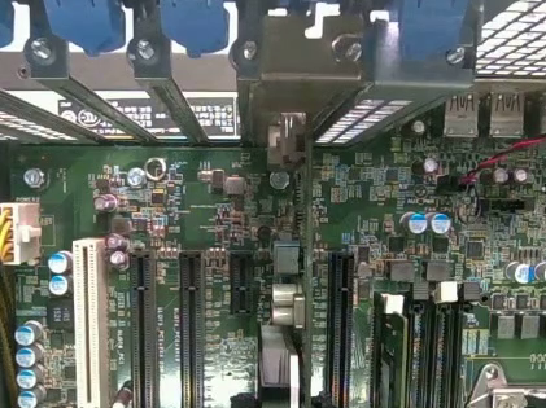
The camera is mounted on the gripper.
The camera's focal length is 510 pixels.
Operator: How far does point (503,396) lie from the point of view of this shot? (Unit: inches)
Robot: Estimated at 8.4 inches.
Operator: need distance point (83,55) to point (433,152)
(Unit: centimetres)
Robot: It comes to 15.3 centimetres.
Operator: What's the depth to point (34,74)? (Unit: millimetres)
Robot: Roughly 104 millimetres.
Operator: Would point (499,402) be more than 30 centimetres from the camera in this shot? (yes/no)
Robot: no
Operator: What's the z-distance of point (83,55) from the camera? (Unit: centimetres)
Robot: Approximately 10.1 centimetres.
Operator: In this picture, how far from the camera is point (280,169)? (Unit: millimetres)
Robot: Its depth is about 211 millimetres.
